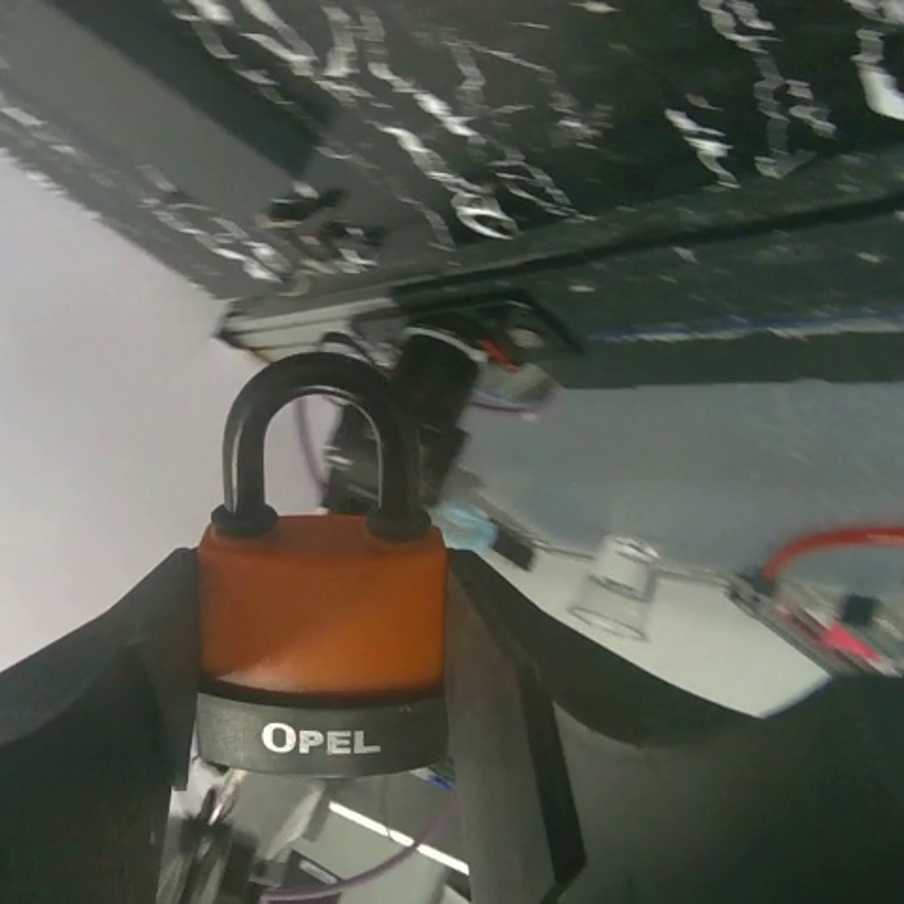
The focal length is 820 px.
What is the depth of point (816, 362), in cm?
41.3
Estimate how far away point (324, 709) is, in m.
0.14
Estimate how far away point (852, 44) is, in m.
0.25
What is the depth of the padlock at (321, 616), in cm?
13.7
